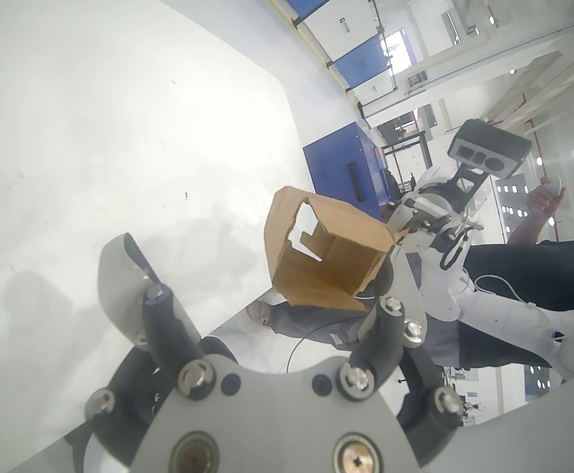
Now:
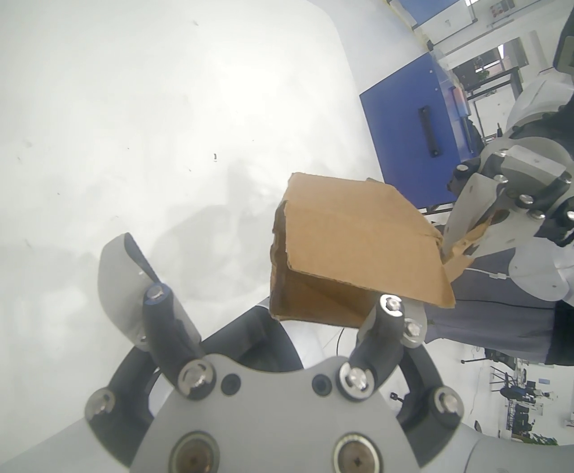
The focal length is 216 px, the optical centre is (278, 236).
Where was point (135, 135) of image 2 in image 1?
[119, 173]
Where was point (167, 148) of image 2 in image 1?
[146, 186]
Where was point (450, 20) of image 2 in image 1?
[376, 87]
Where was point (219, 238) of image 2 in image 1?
[189, 265]
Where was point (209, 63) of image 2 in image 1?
[184, 117]
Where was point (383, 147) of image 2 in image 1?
[322, 191]
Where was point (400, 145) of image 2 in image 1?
[335, 190]
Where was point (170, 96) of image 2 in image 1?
[151, 142]
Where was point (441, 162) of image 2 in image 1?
[365, 205]
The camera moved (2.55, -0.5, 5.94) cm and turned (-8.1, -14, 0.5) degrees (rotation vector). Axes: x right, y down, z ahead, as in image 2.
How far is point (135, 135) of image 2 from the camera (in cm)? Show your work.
Match in image 1: (119, 173)
Lens distortion: too large to triangulate
Estimated depth ≈ 23.2 cm
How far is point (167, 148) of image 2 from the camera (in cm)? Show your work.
Match in image 1: (146, 186)
Lens distortion: small
Without the rotation = (146, 186) rotated by (8.1, 14, -0.5) degrees = (206, 161)
Shift in x = 206 − 167 = 39 px
Pixels from centre = 206 − 278 = -72 px
Depth = (focal length × move right − pixels from centre × move ahead) / shift = (216 × 2.55 − (-72) × 5.94) / 39 = (550.8 − (-427.68)) / 39 = 978.48 / 39 = 25.1 cm
